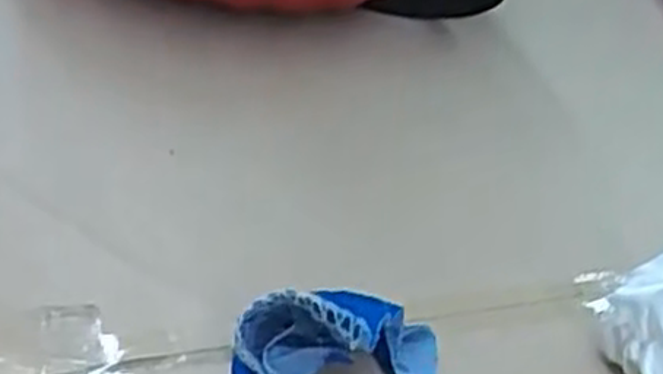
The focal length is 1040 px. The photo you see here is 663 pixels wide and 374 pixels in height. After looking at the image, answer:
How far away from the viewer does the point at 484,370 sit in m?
0.331

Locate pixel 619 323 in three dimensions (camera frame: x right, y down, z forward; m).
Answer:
(0.088, 0.042, 0.319)

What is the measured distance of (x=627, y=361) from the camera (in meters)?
0.325

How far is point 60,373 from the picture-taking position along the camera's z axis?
1.012 ft

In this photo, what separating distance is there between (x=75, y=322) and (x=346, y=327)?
94mm

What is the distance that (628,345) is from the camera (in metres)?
0.322

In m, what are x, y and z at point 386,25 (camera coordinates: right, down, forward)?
(0.025, -0.075, 0.495)

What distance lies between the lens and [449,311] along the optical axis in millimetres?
356

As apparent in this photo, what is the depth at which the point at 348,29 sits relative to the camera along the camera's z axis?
18.94 inches

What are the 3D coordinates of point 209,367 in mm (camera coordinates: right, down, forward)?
(-37, 55, 317)

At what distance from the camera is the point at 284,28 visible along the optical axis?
46.4 centimetres

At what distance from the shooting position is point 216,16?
1.522ft

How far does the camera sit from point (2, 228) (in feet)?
1.166

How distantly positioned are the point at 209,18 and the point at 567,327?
0.212 metres
